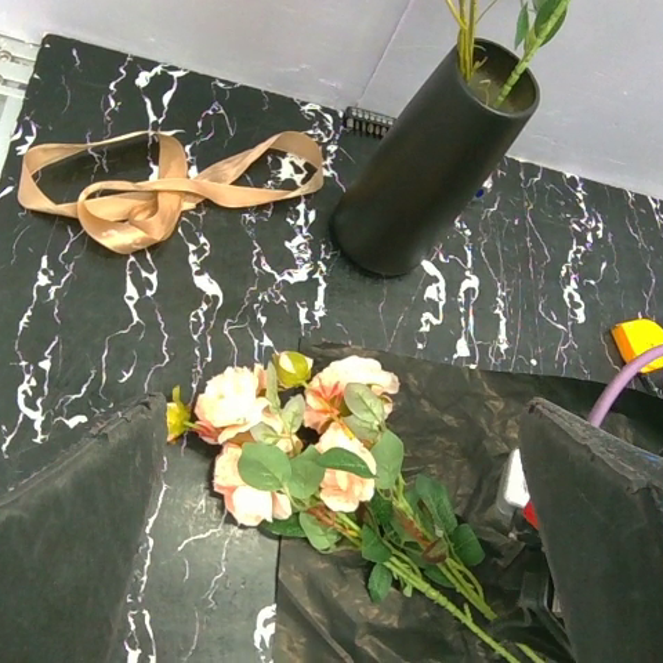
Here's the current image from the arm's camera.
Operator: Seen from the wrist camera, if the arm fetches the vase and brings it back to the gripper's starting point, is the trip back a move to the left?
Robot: yes
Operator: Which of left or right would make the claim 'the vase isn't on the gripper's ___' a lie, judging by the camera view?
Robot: right
